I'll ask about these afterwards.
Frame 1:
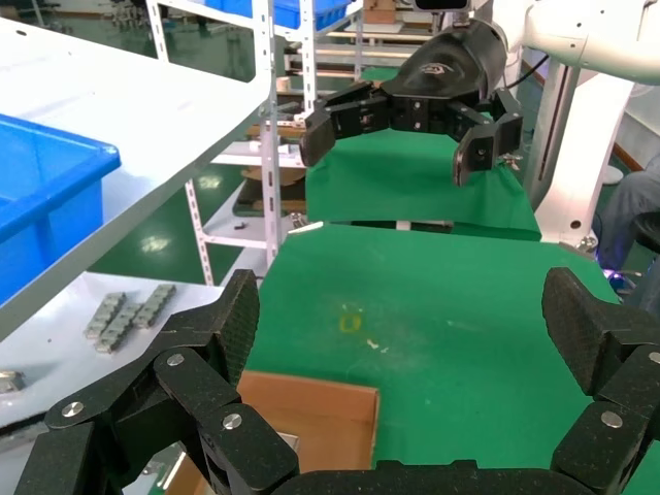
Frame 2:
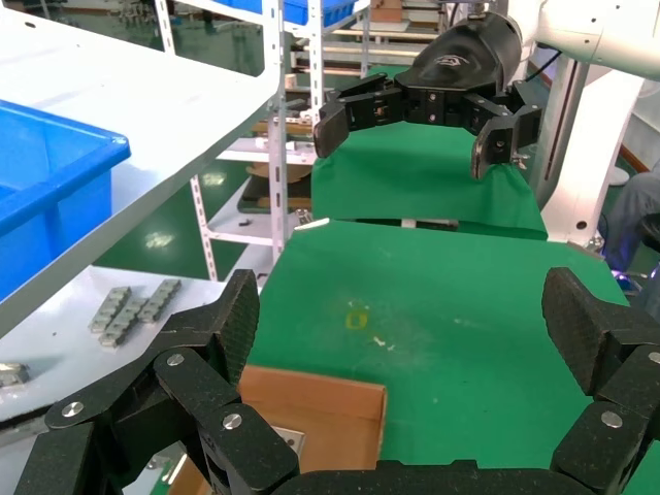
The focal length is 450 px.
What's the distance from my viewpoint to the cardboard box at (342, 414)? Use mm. 527 millimetres
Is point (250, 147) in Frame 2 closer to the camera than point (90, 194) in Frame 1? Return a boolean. false
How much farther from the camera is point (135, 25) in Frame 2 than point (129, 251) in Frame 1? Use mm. 2527 millimetres
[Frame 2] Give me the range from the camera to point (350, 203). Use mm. 1418 millimetres
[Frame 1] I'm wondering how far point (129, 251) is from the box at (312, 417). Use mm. 2086 millimetres
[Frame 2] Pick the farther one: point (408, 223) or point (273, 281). point (408, 223)
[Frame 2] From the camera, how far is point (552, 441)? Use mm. 494 millimetres
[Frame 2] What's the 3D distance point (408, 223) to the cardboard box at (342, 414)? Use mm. 967 millimetres
